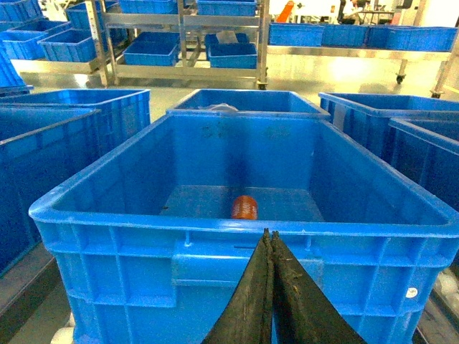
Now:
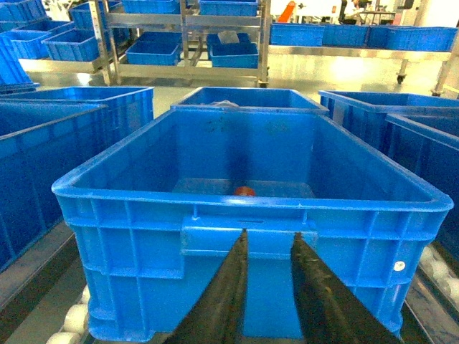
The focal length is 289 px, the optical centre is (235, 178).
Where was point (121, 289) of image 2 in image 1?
[108, 318]
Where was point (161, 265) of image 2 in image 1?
[151, 293]
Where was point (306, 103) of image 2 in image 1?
[306, 107]
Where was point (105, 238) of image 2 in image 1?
[89, 264]
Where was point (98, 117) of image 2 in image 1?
[91, 123]
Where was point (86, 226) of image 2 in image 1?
[68, 252]
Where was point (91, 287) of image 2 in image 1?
[76, 314]
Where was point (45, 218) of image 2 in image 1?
[33, 231]
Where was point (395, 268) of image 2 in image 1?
[407, 295]
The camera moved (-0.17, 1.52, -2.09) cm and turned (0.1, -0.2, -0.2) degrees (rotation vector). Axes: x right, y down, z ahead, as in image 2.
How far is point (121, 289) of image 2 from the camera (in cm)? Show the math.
In image 1: (108, 318)
Lens distortion: small
With the camera's turn undone = (108, 318) rotated by (-0.1, 0.2, 0.2) degrees = (109, 318)
Shift in y = 318 - 289 = 29 px
Pixels from centre = 318 - 178 = 140 px
Depth = (focal length * move down - pixels from centre * move ahead) / shift = (289 * 1.52 - 140 * (-2.09)) / 29 = (439.28 - (-292.6)) / 29 = 731.88 / 29 = 25.2 cm
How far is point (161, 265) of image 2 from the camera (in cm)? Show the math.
In image 1: (151, 293)
Lens distortion: small
With the camera's turn undone = (151, 293) rotated by (-0.1, 0.2, 0.2) degrees = (152, 293)
Shift in y = 293 - 265 = 28 px
Pixels from centre = 293 - 178 = 115 px
Depth = (focal length * move down - pixels from centre * move ahead) / shift = (289 * 1.52 - 115 * (-2.09)) / 28 = (439.28 - (-240.35)) / 28 = 679.63 / 28 = 24.3 cm
